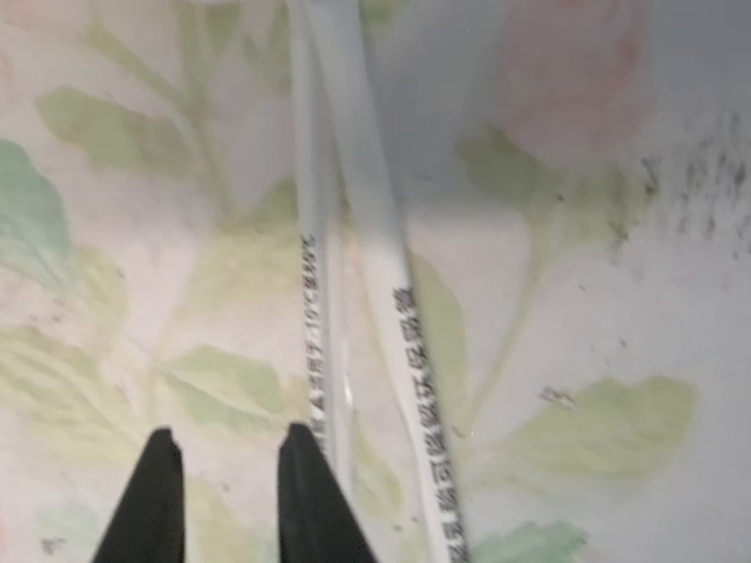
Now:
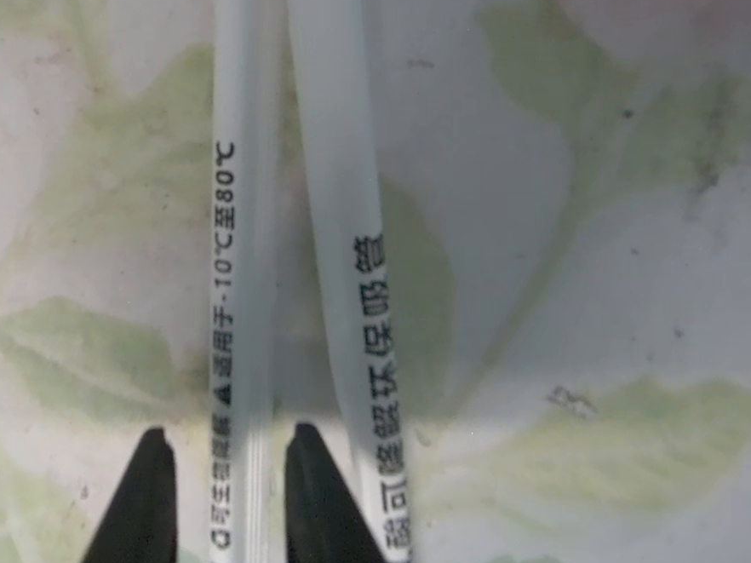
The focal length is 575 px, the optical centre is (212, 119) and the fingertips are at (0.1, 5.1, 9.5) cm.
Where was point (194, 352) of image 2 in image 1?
[295, 377]
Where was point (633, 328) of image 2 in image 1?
[590, 341]
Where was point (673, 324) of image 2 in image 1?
[618, 336]
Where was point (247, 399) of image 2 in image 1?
[335, 405]
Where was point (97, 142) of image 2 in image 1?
[226, 241]
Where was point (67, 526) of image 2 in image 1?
[215, 514]
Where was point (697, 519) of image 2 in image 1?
[667, 485]
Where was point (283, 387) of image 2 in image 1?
[358, 395]
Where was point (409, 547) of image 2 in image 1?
[457, 513]
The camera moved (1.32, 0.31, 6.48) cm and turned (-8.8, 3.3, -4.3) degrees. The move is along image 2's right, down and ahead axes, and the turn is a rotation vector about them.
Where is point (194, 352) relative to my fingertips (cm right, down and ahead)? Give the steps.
Same point in image 1: (295, 377)
Lens distortion: small, but non-square pixels can throw off triangulation
Depth by eye ≈ 10.8 cm
Right of the camera ≈ -0.3 cm
Down from the camera ≈ 4.1 cm
Offset = (right, down, depth) - fingertips = (-0.3, 4.1, 10.8) - (0.1, 5.1, 9.5) = (-0.4, -1.0, 1.3) cm
Between the fingers? no
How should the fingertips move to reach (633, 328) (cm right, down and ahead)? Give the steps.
Same point in image 1: (590, 341)
Lens distortion: small
Corrected for the turn = (590, 341) rotated by (8.8, -3.3, 4.3) degrees = (515, 263)
Disparity in x = 515 - 633 = -118 px
Pixels from centre = 515 - 212 = 303 px
Depth = (focal length · move right - pixels from centre · move ahead) / disparity = (575 · 1.32 - 303 · 6.48) / (-118) = (759 - 1963.44) / (-118) = -1204.44 / (-118) = 10.2 cm
Right of the camera ≈ 7.5 cm
Down from the camera ≈ 3.4 cm
Offset = (right, down, depth) - fingertips = (7.5, 3.4, 10.2) - (0.1, 5.1, 9.5) = (7.4, -1.7, 0.7) cm
Between the fingers? no
